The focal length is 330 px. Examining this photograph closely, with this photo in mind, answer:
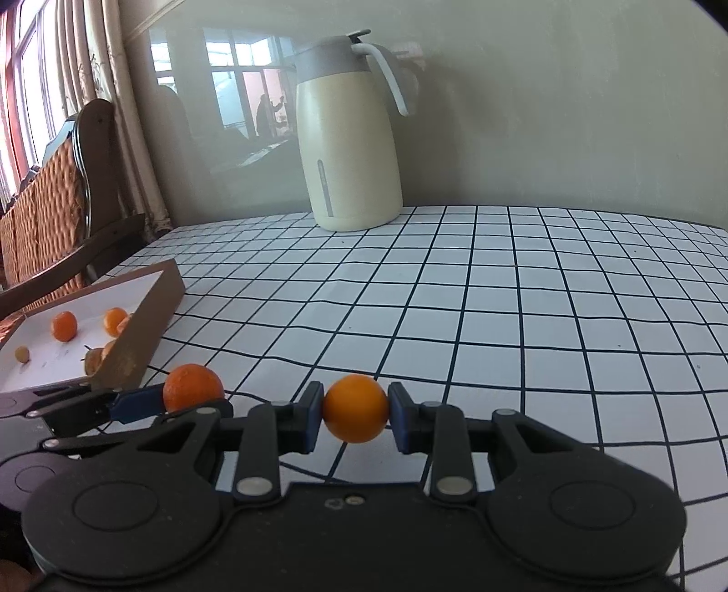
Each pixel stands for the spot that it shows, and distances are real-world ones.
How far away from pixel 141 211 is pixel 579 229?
35.98 inches

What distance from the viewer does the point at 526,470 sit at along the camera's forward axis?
57mm

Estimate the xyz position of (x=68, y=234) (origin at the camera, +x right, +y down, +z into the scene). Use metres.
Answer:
(-0.718, -0.187, 0.605)

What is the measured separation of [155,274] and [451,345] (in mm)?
350

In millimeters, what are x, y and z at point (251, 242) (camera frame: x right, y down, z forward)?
(-162, -103, 501)

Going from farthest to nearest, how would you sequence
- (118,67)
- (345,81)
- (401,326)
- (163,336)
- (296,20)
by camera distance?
(118,67)
(296,20)
(345,81)
(163,336)
(401,326)

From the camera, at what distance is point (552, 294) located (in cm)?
25.7

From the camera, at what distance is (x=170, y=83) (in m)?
0.553

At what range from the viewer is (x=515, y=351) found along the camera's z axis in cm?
21.3

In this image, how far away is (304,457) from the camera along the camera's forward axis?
0.570ft

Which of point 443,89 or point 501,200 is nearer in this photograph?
point 443,89

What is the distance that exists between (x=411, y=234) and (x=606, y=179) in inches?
13.12

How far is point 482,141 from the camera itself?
44.3 cm

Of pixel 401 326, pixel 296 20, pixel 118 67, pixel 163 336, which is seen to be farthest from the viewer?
pixel 118 67

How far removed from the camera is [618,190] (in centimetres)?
38.7

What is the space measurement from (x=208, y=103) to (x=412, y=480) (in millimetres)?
731

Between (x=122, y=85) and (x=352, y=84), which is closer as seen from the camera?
(x=352, y=84)

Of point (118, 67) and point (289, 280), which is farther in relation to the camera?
point (118, 67)

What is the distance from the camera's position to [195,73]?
52.4 centimetres

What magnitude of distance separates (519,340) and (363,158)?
301mm

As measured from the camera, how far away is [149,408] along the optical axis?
6.90 inches

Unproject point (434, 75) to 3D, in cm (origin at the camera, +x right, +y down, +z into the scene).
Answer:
(11.7, -34.8, 41.1)

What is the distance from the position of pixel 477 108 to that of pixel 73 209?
878mm
